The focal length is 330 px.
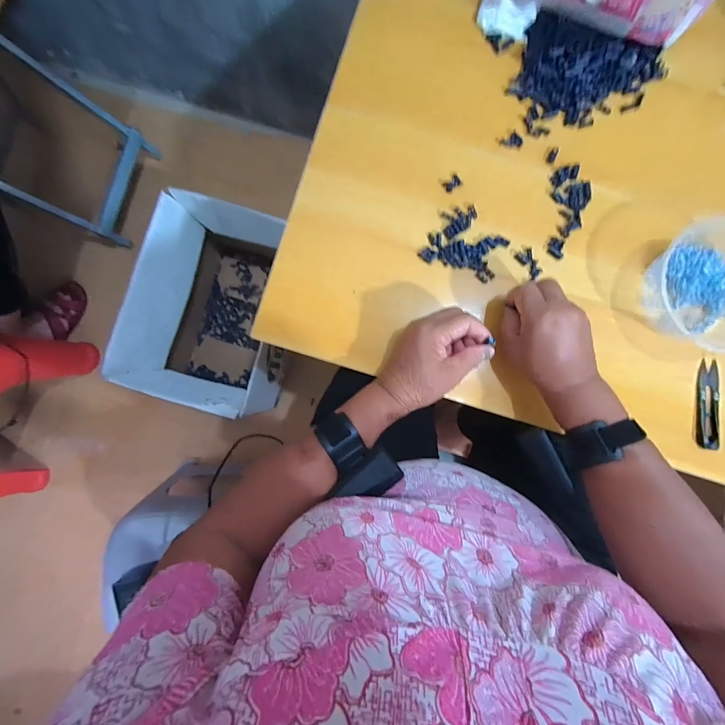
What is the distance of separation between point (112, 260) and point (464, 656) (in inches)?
47.22

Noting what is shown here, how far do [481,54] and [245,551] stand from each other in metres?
0.60

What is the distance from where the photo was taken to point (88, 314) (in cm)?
94.8

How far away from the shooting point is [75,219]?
0.83 meters

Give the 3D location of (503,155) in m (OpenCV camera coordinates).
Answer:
(0.173, -0.254, 0.406)

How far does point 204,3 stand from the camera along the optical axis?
642 mm

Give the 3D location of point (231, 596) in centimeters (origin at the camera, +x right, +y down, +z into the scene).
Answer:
(-9.0, 16.2, 22.8)

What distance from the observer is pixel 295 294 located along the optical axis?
0.39 metres

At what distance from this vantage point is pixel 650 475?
0.28 m

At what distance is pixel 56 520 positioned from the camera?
97.5cm

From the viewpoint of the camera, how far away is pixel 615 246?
39.2cm

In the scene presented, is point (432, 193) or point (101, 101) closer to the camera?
point (432, 193)

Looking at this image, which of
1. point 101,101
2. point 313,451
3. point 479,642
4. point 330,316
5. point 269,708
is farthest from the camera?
point 101,101

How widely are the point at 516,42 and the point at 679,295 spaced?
365 millimetres

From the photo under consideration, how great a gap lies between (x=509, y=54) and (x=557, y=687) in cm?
60.0

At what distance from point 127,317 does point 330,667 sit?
2.247ft

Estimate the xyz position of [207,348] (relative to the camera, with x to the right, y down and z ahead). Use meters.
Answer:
(-0.417, -0.038, 0.889)

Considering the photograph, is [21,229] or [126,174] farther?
[126,174]

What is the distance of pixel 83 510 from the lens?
1.01m

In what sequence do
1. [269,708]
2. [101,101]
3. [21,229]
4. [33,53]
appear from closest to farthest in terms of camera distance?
[269,708], [21,229], [33,53], [101,101]

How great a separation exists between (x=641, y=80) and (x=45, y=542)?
5.517 ft

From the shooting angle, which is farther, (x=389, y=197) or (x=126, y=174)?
(x=126, y=174)

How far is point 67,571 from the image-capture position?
107.5cm
